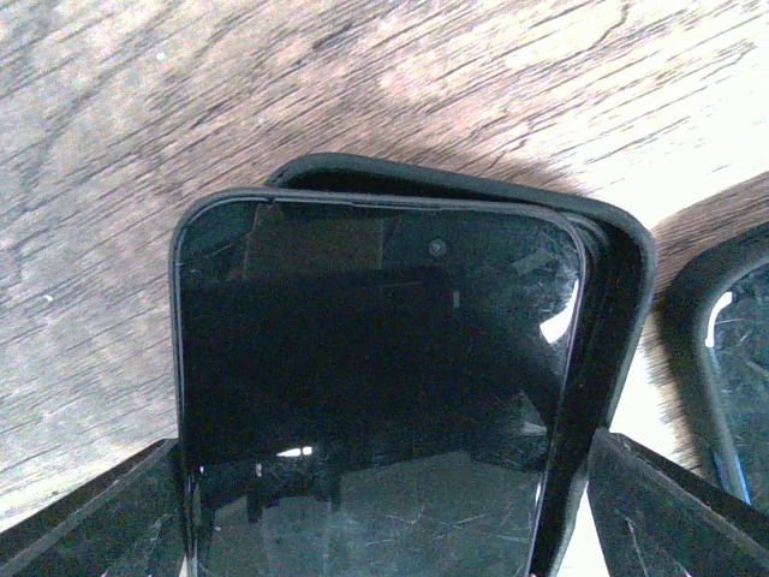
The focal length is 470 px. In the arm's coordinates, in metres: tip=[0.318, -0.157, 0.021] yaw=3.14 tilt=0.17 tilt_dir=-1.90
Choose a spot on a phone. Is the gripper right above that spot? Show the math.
Phone: pixel (375, 343)
Going straight down, the gripper lands at: (392, 464)
Gap right in the picture: about -0.003 m
Gap up in the picture: about 0.028 m
Picture right, in the arm's axes = (cos(yaw), sin(yaw)) = (cos(3.14), sin(3.14)) = (-1.000, 0.002)
Picture up, in the arm's axes = (-sin(yaw), cos(yaw)) = (-0.002, -1.000)
Move = gap right * picture right + gap up * picture up = -0.003 * (-1.000, 0.002) + 0.028 * (-0.002, -1.000) = (0.003, -0.028) m
Goal = tip + move = (0.318, -0.157) + (0.003, -0.028) = (0.321, -0.185) m
Distance to move = sqrt(0.003^2 + (-0.028)^2) = 0.028 m
Lined up (within 0.02 m)? 0.028 >= 0.02, so no
